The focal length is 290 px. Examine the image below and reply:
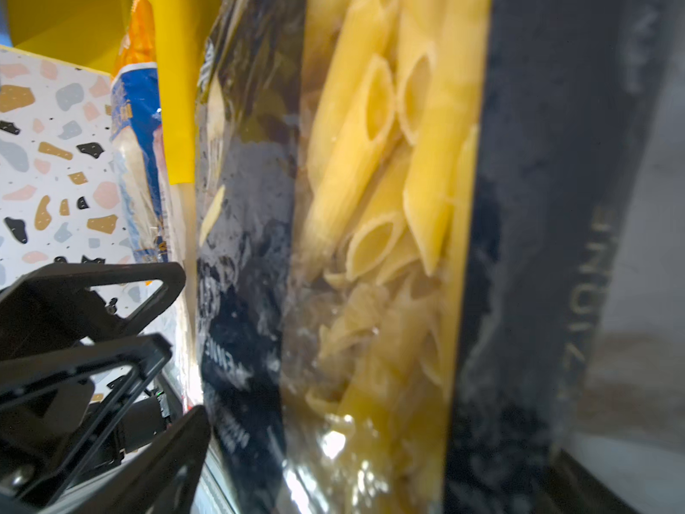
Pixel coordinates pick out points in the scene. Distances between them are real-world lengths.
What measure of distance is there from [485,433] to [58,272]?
232 mm

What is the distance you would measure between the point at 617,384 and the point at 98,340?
0.848 feet

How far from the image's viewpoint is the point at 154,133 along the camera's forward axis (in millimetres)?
281

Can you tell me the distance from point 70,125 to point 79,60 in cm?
28.0

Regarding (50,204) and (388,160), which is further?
(50,204)

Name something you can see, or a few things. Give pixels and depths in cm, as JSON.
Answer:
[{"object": "Orecchiette bag", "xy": [138, 133], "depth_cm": 29.4}]

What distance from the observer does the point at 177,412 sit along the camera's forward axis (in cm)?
44.8

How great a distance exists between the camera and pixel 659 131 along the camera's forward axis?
61 millimetres

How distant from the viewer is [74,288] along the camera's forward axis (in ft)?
0.581

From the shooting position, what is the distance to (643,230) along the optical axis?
0.065m

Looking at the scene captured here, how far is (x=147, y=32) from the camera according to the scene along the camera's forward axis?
279 mm

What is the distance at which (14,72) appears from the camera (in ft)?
1.861

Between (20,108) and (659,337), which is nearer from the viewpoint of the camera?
(659,337)

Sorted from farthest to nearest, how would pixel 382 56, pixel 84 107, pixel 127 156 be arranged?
pixel 84 107 > pixel 127 156 > pixel 382 56

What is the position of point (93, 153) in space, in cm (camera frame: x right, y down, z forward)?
(-54.6, -21.4, 64.7)

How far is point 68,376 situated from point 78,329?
84 mm

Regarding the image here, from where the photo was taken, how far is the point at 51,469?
12.8 cm

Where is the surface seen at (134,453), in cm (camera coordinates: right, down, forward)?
(-31.5, 27.9, 45.0)
